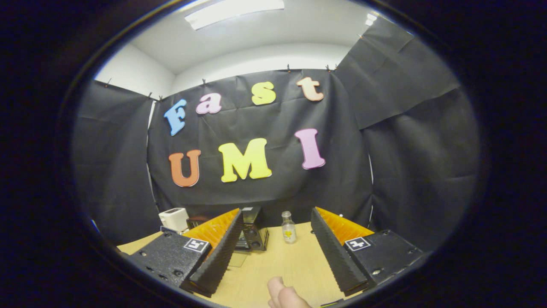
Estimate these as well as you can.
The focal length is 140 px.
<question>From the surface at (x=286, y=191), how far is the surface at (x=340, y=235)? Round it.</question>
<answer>~84 cm</answer>
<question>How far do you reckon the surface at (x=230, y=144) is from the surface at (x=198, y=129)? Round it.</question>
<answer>~31 cm</answer>
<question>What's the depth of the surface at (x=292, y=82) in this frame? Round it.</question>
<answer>~103 cm</answer>
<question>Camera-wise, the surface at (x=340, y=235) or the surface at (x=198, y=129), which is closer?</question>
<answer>the surface at (x=340, y=235)</answer>
